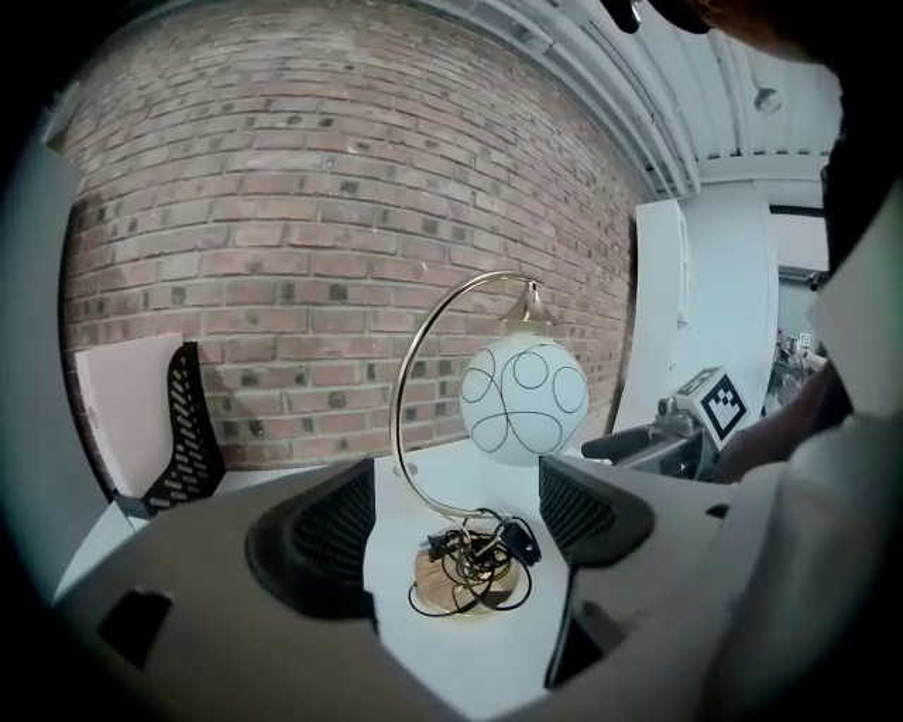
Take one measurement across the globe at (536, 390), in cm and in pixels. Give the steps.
Physical size ≈ 11.5 cm
Endpoints: (465, 426), (581, 368)
Size in pixels = √((581 − 465)² + (426 − 368)²) = 130 px
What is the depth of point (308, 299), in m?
0.377
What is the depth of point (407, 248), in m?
0.451
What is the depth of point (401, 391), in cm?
14.5
